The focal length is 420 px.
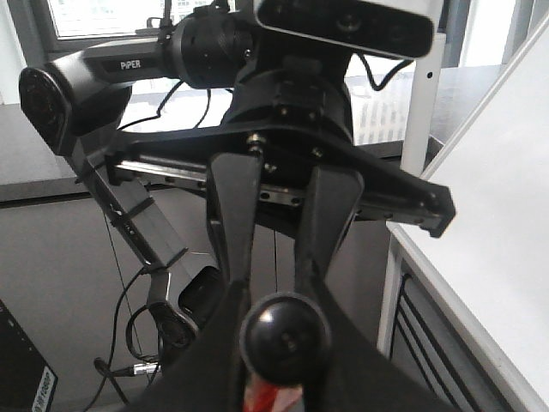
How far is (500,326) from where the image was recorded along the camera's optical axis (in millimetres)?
493

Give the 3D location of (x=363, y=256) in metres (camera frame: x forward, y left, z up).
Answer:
(1.152, -0.234, -0.162)

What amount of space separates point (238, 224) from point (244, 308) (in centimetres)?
5.8

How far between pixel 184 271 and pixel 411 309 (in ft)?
1.43

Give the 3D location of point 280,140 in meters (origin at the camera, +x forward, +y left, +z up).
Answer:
(0.178, -0.001, 0.024)

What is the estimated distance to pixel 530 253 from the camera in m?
0.49

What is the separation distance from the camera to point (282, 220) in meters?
0.21

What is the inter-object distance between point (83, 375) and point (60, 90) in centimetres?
104.7

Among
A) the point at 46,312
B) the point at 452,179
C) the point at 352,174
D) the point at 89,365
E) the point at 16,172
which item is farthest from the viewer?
the point at 89,365

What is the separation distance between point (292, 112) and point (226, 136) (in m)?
0.03

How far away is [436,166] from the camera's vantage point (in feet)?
2.22

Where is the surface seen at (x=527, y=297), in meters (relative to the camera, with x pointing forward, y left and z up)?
(0.475, -0.280, -0.112)

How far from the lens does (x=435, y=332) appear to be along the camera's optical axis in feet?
2.21

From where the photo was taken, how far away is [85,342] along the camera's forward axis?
1.12 metres

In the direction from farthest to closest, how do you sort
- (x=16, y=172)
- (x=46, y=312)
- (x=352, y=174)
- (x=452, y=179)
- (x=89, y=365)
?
1. (x=89, y=365)
2. (x=46, y=312)
3. (x=16, y=172)
4. (x=452, y=179)
5. (x=352, y=174)

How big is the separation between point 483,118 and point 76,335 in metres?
1.07

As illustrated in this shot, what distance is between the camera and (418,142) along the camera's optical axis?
0.66 metres

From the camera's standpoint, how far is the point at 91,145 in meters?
0.45

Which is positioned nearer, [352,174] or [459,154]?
[352,174]

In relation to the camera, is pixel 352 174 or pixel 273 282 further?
pixel 273 282

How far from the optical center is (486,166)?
1.929 feet

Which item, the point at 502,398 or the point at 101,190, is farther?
the point at 502,398
